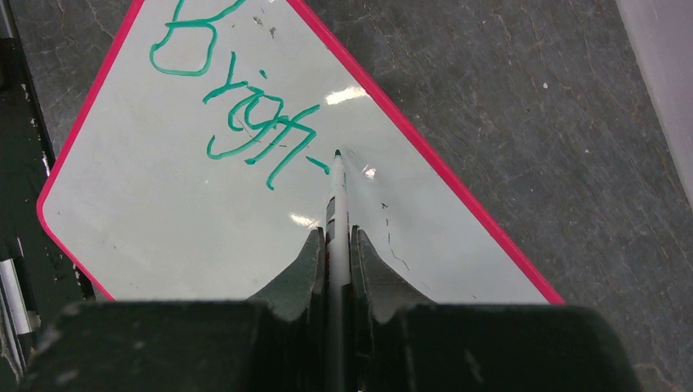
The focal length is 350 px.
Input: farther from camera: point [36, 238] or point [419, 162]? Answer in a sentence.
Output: My answer is point [36, 238].
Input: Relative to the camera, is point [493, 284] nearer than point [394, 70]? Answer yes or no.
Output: Yes
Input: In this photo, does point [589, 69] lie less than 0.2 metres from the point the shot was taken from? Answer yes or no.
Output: No
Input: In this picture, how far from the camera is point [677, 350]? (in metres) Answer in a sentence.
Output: That's 0.439 metres.
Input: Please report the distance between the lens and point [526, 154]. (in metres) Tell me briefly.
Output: Roughly 0.429 metres from the viewpoint.
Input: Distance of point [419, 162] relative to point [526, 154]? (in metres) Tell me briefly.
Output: Around 0.310 metres, point to point.
